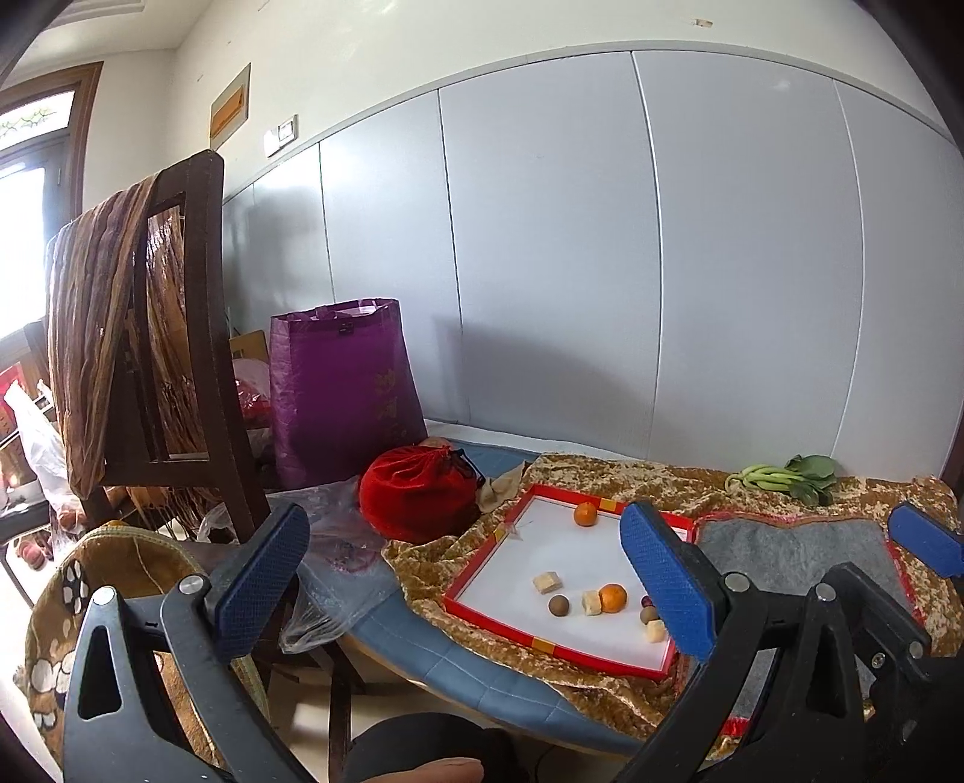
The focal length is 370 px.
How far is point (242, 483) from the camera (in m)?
0.34
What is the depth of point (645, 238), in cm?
50.8
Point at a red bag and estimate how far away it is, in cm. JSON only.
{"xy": [416, 493], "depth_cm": 48.6}
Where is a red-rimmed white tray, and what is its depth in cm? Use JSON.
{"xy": [493, 594], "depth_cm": 40.2}
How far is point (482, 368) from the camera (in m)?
0.77
